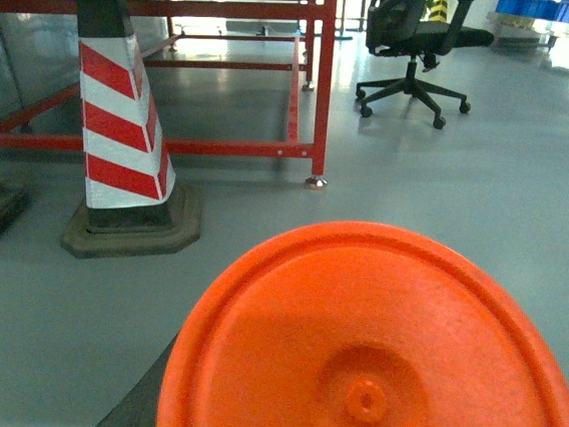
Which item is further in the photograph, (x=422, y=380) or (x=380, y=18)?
(x=380, y=18)

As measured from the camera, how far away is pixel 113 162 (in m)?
1.02

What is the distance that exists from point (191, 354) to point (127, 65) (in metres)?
1.01

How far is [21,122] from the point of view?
1.58 metres

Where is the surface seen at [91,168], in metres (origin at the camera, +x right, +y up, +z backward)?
(-0.495, 0.114, -1.022)

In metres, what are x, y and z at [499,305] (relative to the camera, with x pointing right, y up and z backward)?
(0.039, -0.017, -0.072)

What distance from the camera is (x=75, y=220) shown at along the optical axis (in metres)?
1.14

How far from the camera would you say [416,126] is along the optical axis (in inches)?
79.57

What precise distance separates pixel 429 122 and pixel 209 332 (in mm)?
2193

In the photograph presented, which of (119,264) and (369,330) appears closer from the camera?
(369,330)

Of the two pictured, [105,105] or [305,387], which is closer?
[305,387]

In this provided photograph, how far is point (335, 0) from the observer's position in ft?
3.61

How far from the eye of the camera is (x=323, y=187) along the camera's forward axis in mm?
1412

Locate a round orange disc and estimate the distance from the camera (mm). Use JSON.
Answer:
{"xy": [365, 346], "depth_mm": 73}

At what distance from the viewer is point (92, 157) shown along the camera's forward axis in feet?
3.33

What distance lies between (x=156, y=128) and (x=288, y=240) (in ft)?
3.64

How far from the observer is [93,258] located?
1.04 m

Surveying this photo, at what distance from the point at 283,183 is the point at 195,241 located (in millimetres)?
435
